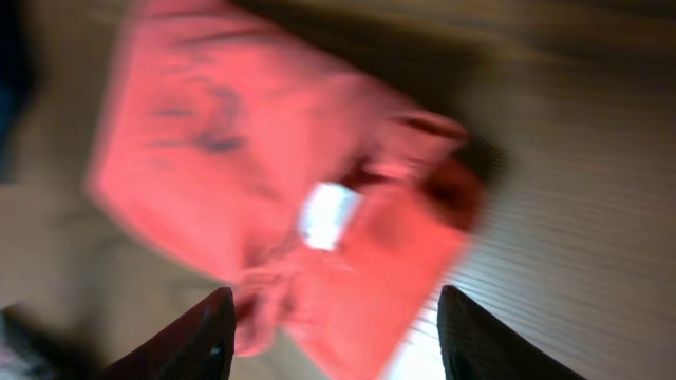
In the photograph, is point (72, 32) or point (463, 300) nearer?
point (463, 300)

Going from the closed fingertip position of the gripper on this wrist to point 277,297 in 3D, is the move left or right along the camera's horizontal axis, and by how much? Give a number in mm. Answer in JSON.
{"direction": "left", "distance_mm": 30}

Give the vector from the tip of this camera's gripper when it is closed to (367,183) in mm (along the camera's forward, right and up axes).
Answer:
(52, 14, 37)

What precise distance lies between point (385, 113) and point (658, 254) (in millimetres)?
135

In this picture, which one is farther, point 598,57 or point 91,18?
point 91,18

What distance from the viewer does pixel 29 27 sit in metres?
0.36

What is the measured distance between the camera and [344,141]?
14.8 centimetres

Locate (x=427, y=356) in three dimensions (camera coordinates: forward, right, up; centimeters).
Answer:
(20.8, 5.6, -10.3)

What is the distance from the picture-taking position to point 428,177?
14.6 cm

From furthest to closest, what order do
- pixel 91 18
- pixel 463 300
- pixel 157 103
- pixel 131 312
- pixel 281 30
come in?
pixel 131 312, pixel 91 18, pixel 157 103, pixel 281 30, pixel 463 300

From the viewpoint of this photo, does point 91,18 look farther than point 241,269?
Yes

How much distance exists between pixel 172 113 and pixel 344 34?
0.11m

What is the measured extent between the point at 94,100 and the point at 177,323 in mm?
348

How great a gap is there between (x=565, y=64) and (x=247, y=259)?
18.3cm

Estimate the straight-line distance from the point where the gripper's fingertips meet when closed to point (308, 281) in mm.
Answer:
82

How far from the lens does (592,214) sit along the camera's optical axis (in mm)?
158

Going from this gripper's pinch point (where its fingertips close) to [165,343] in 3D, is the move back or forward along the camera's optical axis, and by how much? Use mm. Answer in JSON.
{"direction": "back", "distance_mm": 31}

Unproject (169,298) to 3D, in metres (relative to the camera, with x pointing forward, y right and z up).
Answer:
(0.326, -0.158, -0.105)

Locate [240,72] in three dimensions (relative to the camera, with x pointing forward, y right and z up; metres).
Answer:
(0.171, -0.047, 0.058)

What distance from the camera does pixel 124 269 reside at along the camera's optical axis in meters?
0.36

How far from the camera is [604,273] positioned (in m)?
0.16

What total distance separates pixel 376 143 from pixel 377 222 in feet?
0.12

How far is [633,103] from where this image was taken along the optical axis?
144 mm

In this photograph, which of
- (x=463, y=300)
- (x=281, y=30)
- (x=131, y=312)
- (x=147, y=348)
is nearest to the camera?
(x=147, y=348)

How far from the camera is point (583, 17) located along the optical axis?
147mm

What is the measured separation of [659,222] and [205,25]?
9.25 inches

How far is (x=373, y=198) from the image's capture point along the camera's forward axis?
0.15 metres
